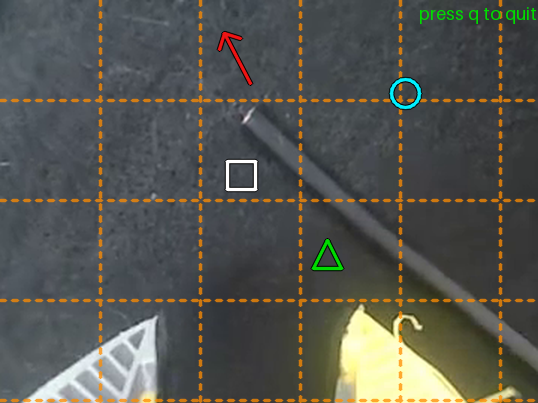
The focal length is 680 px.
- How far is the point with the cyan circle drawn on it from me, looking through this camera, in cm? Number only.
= 13.5
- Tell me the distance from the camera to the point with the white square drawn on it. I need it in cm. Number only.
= 13.4
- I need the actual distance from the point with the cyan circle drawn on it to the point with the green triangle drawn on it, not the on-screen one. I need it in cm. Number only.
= 3.5
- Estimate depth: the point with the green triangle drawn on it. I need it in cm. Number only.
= 13.9
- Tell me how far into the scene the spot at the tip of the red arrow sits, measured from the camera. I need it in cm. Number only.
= 12.8
